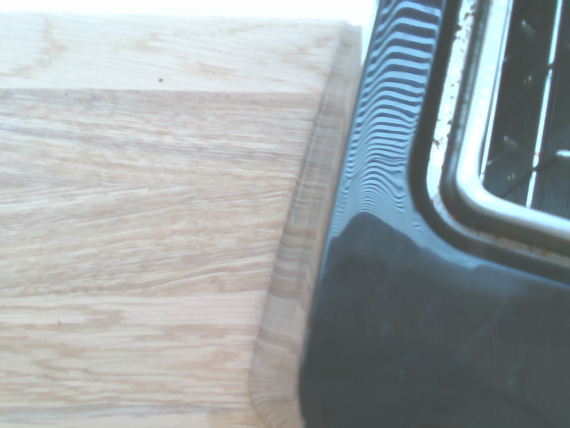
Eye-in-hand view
depth at the point at (x=216, y=248): 10 inches
depth of the point at (x=20, y=232): 9 inches
the point at (x=355, y=53)–the point at (x=38, y=51) distance: 6 inches
the point at (x=212, y=264) camera distance: 10 inches
distance between the point at (x=259, y=203) and the point at (x=13, y=261): 4 inches
the point at (x=38, y=51) camera distance: 10 inches
camera range to the point at (x=259, y=203): 10 inches
